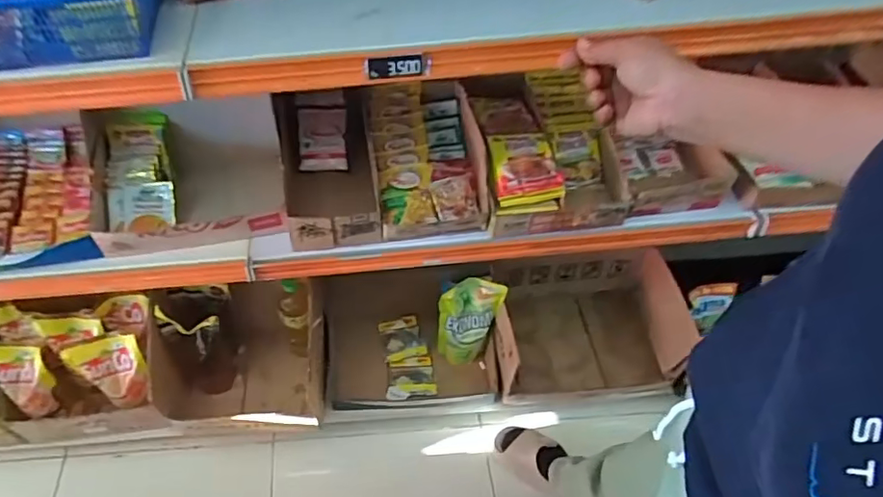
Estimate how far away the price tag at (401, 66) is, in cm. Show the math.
Edges: (365, 70), (430, 63)
Real size ≈ 8.0 cm
Apparent size = √((430 − 365)² + (70 − 63)²) = 65 px
Focal length ≈ 530 px
Depth = focal length × real size ÷ apparent size = 530 × 8.0 ÷ 65 = 65.2 cm
